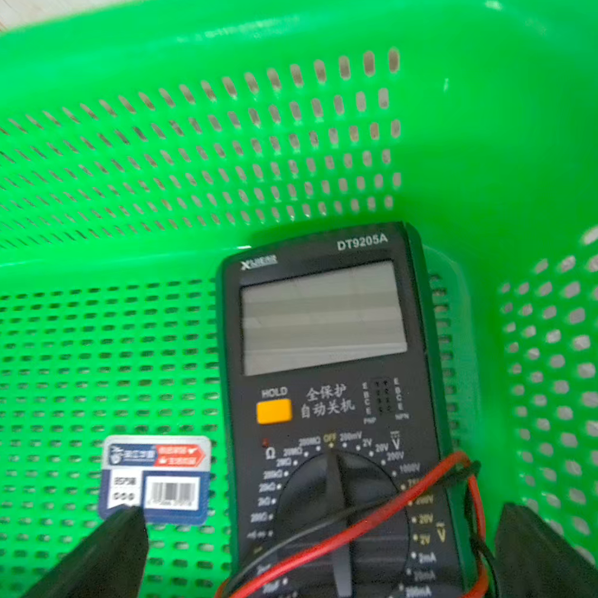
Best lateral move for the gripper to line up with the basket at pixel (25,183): left.
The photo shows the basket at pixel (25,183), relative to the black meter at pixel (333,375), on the left.
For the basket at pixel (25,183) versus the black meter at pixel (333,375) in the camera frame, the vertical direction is up.
